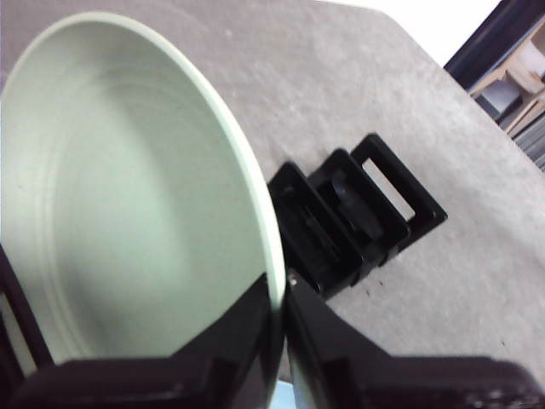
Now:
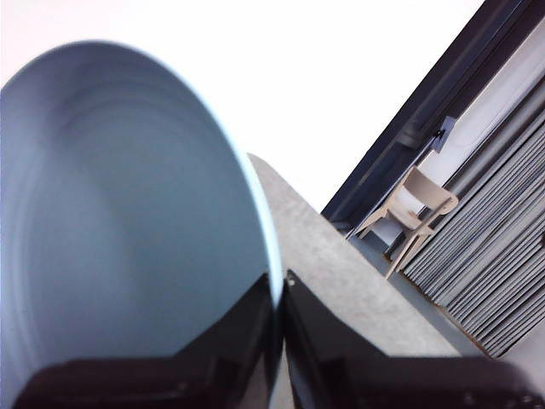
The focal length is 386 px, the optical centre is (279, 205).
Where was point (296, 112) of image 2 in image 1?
out of view
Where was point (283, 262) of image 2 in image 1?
[420, 125]
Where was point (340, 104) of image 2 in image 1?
out of view
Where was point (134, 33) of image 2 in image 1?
out of view
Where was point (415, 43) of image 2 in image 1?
out of view
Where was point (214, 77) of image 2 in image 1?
out of view
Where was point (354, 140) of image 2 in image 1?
out of view
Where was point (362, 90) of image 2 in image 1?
out of view
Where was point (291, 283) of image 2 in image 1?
on the gripper
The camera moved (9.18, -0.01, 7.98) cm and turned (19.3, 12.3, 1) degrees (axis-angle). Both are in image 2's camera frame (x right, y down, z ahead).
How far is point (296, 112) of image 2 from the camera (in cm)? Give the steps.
Same point in image 1: out of view, so can't triangulate
Estimated depth ≈ 108.5 cm
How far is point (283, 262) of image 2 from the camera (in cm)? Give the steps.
Same point in image 1: (420, 125)
Lens distortion: small
With the camera's turn undone = (420, 125) rotated by (-19.3, -12.3, -1) degrees = (330, 256)
Disparity in x = 330 - 283 = 47 px
Pixels from centre = 330 - 279 = 51 px
Depth = (focal length * move right - pixels from centre * move ahead) / disparity = (386 * 9.18 - 51 * 7.98) / 47 = (3543.48 - 406.98) / 47 = 3136.5 / 47 = 66.7 cm
